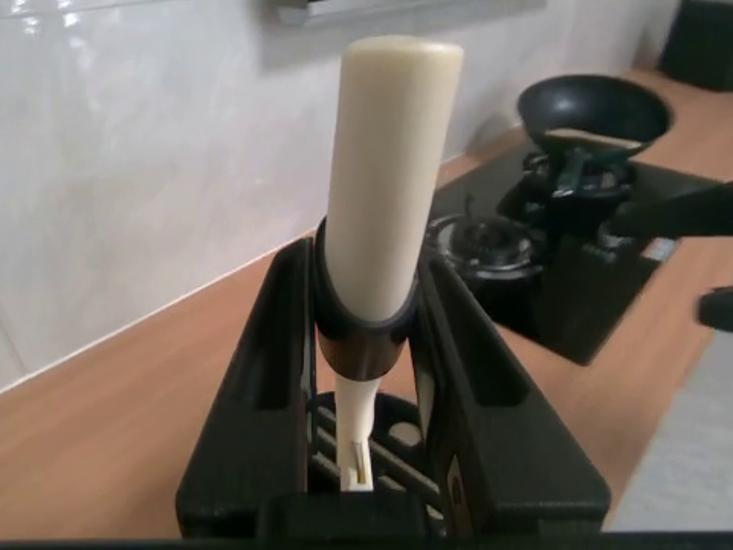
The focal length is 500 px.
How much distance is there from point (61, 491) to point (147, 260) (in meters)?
0.322

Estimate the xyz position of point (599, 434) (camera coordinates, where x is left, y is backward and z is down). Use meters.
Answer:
(-0.271, -0.598, 0.188)

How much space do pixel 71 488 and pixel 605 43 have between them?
80.22 inches

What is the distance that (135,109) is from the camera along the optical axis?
0.575 meters

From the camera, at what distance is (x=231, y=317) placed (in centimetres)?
70.4

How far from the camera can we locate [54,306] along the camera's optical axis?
59.1 cm

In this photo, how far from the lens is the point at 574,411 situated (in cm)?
61.8

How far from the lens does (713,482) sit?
1587mm

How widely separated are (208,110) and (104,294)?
0.290 meters

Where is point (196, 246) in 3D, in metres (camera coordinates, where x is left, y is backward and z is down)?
(0.264, -0.737, -0.044)

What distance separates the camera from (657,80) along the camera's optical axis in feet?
6.621

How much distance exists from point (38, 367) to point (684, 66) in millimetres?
2360

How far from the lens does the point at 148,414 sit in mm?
547

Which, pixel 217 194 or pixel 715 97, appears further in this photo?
pixel 715 97

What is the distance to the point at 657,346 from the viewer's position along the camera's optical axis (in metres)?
0.745

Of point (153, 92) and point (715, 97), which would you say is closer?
point (153, 92)

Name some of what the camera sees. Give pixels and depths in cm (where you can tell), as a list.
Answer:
- knife handle (387, 168)
- stove (524, 251): 88.4 cm
- pan (594, 113): 129.1 cm

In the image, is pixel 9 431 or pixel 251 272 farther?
pixel 251 272
